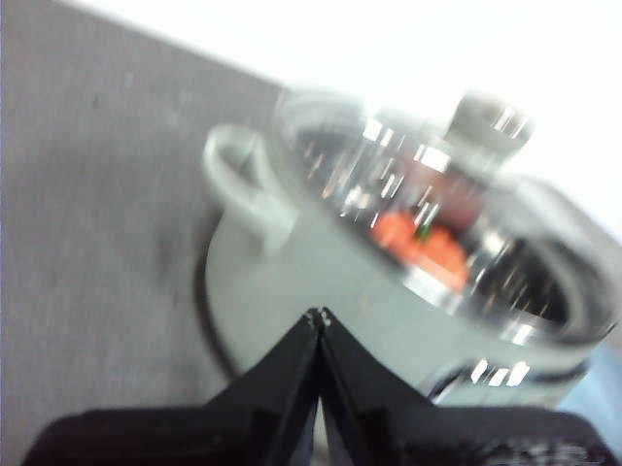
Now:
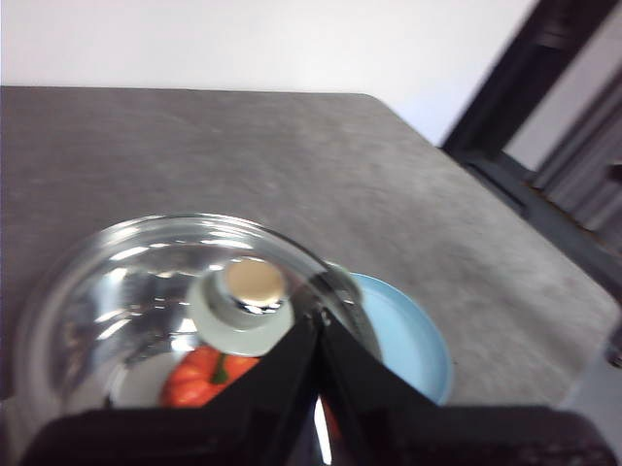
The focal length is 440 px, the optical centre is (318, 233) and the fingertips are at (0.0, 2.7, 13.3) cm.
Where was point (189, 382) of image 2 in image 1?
[394, 224]
